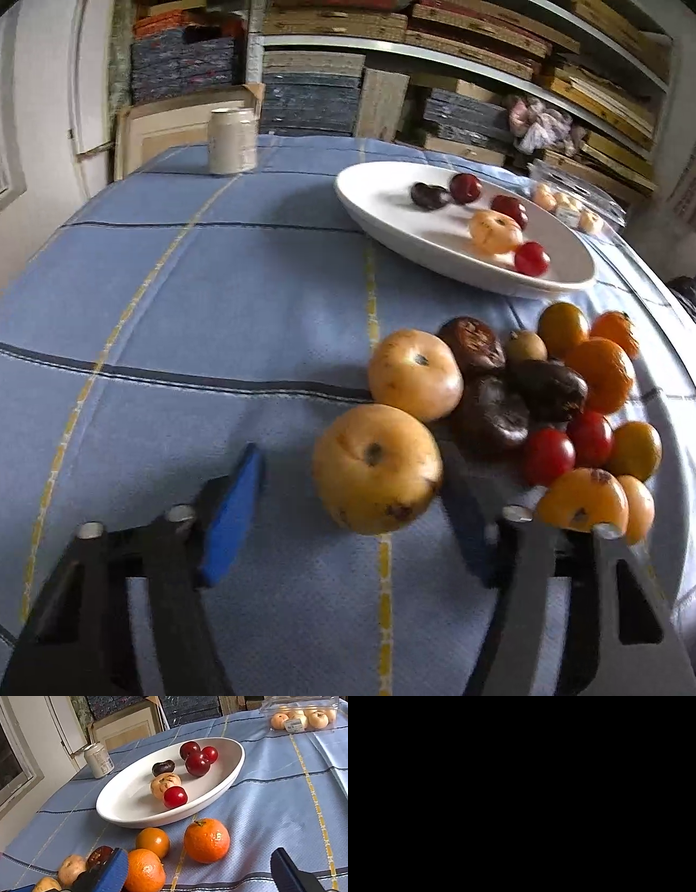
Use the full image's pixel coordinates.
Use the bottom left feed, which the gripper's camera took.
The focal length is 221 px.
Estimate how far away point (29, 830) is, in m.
0.42
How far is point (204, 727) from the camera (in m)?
0.61
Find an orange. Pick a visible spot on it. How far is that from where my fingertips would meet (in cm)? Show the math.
Where the fingertips would meet: at (200, 855), depth ~ 12.9 cm
Orange: at (206, 840), depth ~ 20.1 cm
Forward = object depth - fingertip depth = 20.1 - 12.9 = 7.2 cm
Right of the fingertips ~ 0.6 cm
Down from the fingertips ~ 0.6 cm
Straight-line distance = sqrt(forward**2 + right**2 + down**2) = sqrt(7.2**2 + 0.6**2 + 0.6**2) = 7.2 cm
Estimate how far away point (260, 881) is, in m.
0.17
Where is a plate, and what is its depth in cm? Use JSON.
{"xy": [123, 801], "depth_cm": 36.8}
